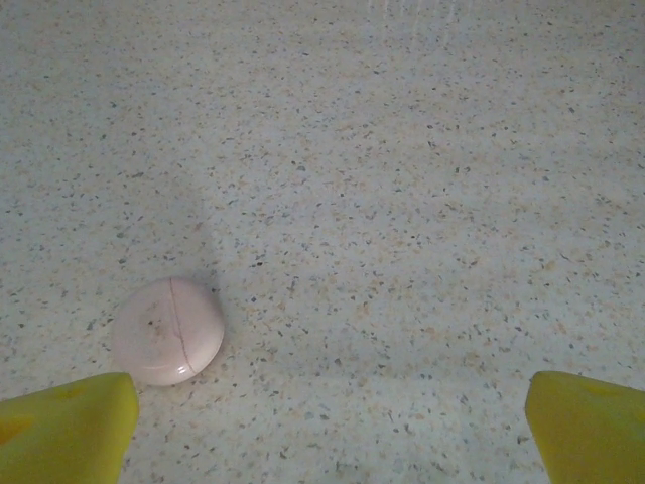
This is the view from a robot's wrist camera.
The span of the pale round case at x=166, y=331 from edge to edge is 4.9 cm.
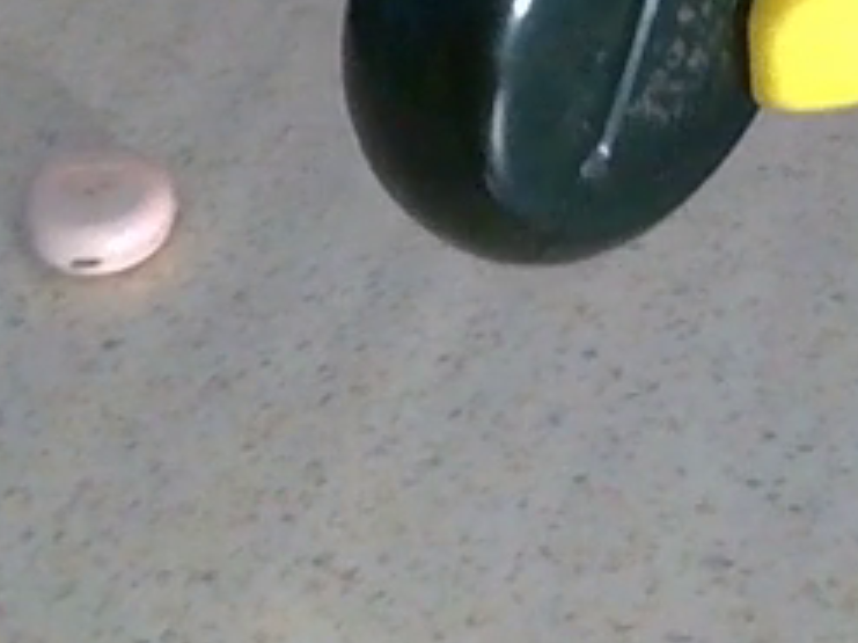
The span of the pale earbud at x=102, y=213 from edge to edge is 4.8 cm.
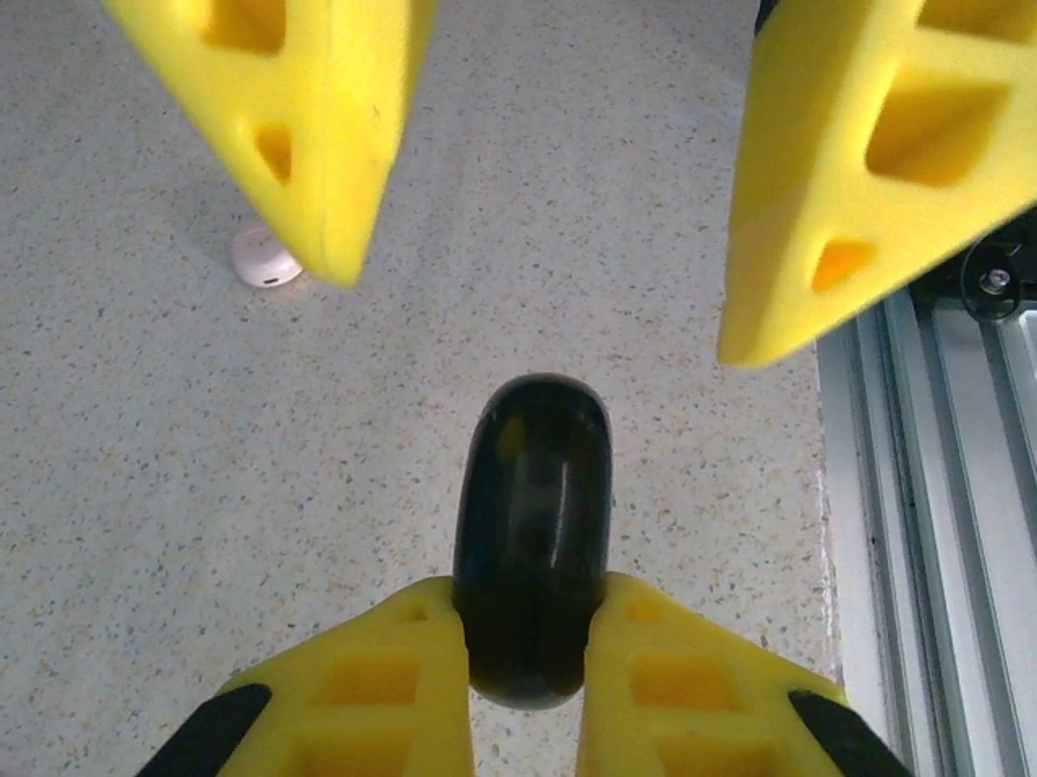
The span of the shut black charging case at x=530, y=518 from edge to edge is 1.9 cm.
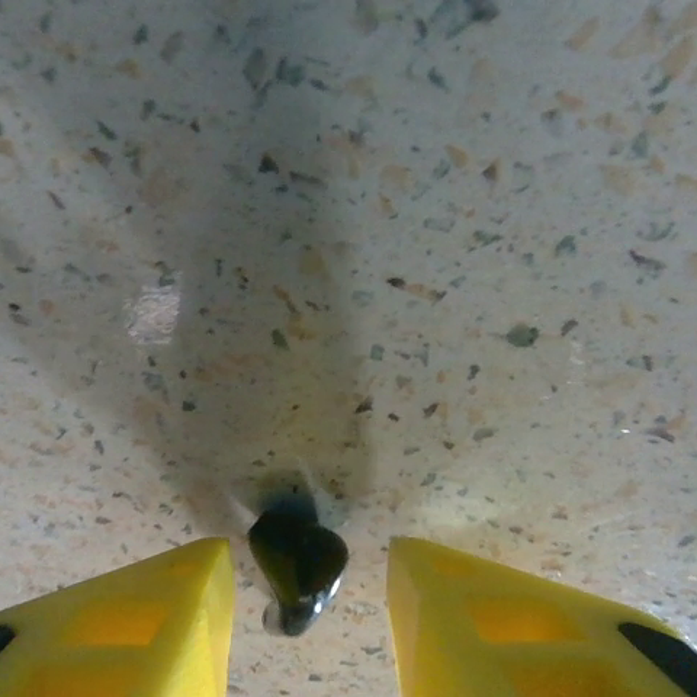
The span of the small glossy black earbud at x=299, y=559 from edge to edge is 1.3 cm.
